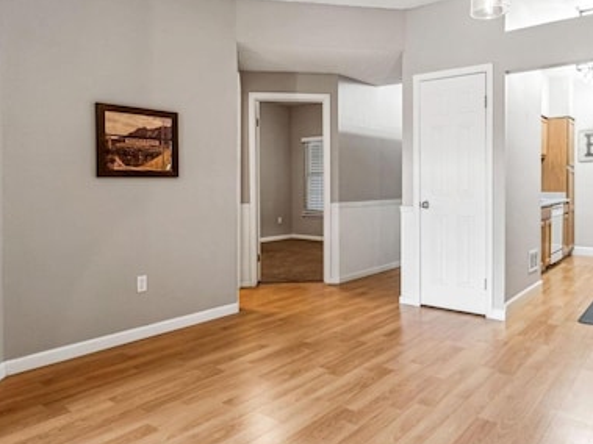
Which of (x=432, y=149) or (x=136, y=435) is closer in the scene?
(x=136, y=435)

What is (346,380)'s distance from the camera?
2789 mm

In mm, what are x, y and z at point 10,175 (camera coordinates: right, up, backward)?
(-1679, 277, -3095)

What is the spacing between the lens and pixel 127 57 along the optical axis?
358 centimetres

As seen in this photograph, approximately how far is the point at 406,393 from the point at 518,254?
2350mm

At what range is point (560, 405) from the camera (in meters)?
2.35

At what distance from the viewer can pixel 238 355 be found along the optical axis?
3306mm

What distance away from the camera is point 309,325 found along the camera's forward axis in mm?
3945

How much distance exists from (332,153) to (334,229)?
870 millimetres

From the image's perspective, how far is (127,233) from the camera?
3.65 m

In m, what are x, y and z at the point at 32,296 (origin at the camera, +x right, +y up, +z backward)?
(-1.61, -0.46, -3.21)

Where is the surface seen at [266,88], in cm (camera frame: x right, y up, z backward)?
(-30, 147, -541)

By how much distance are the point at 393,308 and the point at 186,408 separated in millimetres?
2357

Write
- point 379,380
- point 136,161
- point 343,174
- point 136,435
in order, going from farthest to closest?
point 343,174
point 136,161
point 379,380
point 136,435

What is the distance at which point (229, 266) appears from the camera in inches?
171

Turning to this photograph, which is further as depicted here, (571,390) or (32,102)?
(32,102)

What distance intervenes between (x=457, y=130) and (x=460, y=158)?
248 mm

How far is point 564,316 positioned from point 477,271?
808mm

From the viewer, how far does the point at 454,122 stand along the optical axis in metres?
4.13

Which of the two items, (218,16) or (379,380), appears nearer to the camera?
(379,380)

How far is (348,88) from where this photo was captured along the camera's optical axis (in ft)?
18.7

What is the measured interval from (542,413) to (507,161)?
232 centimetres

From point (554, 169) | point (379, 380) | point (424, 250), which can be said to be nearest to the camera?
point (379, 380)
